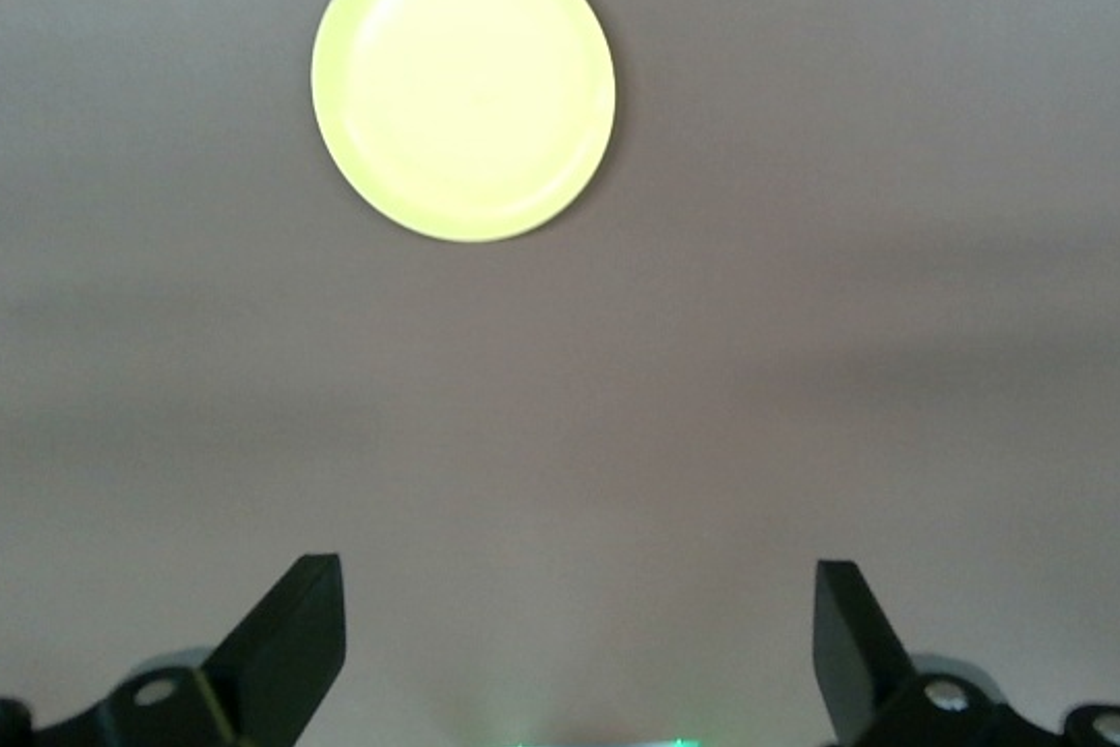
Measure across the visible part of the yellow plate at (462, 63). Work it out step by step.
Real size ~ 18.6 cm
Edge pixels: (313, 85), (613, 85)
Size in pixels = 613 - 313 = 300 px
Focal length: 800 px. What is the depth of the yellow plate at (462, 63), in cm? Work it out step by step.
Depth = focal length * real size / size in pixels = 800 * 18.6 / 300 = 49.6 cm
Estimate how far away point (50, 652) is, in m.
0.609
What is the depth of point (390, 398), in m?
0.562
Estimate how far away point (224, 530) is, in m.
0.586
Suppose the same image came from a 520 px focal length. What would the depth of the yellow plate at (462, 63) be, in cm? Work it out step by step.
Depth = focal length * real size / size in pixels = 520 * 18.6 / 300 = 32.2 cm
